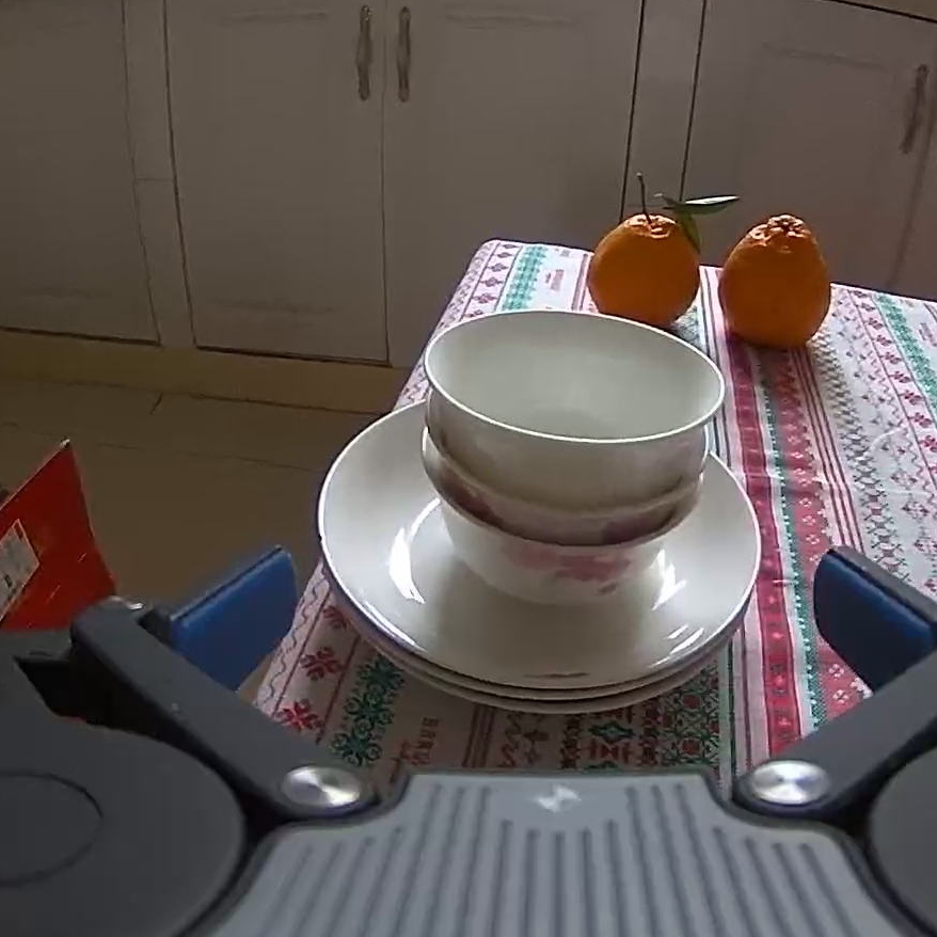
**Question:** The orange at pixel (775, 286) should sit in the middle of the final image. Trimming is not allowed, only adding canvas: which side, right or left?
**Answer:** right

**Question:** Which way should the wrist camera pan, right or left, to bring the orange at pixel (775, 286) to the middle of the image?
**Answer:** right

